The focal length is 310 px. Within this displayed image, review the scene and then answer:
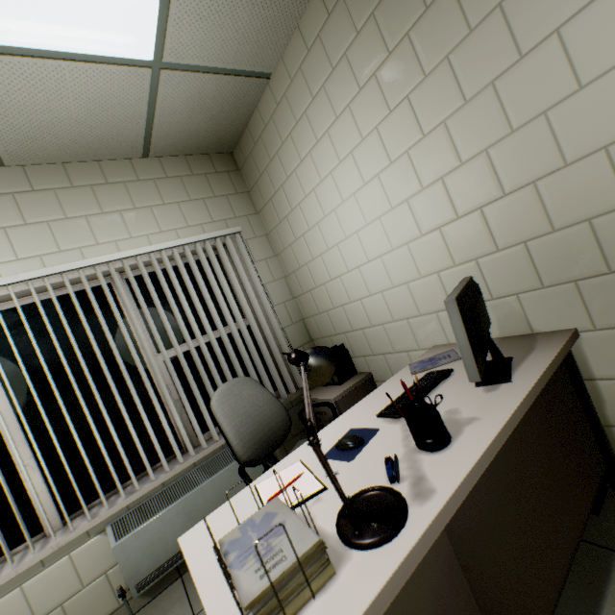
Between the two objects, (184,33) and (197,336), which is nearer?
(184,33)

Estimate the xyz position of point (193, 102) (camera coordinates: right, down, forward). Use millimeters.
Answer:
(-890, -1604, 2404)

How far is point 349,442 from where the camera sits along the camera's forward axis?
49.7 inches

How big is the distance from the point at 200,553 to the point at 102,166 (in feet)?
9.59

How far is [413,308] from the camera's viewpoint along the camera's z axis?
2189 mm

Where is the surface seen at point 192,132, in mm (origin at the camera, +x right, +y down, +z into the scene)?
(-1018, -1555, 2727)

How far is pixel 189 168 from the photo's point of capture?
3023 mm

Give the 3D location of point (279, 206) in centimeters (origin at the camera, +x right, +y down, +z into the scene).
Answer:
(-28, -99, 300)

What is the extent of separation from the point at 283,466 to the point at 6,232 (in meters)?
2.54

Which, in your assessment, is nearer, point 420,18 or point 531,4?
point 531,4

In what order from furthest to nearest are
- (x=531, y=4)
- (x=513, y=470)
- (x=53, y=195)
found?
(x=53, y=195), (x=531, y=4), (x=513, y=470)

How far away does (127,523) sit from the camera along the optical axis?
2154mm

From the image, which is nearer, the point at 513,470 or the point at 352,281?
the point at 513,470

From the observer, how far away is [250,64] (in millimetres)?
2285

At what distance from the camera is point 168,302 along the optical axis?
283 centimetres

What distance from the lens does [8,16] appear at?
1.45 m

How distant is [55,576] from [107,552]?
0.92 feet

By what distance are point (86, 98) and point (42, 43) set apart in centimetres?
40

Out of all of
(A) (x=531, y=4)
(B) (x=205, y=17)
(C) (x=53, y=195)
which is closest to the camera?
(A) (x=531, y=4)

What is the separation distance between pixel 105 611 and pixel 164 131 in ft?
11.6

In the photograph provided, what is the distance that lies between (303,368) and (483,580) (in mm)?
860

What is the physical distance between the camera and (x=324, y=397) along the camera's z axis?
2.63 meters

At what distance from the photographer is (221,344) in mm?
2955
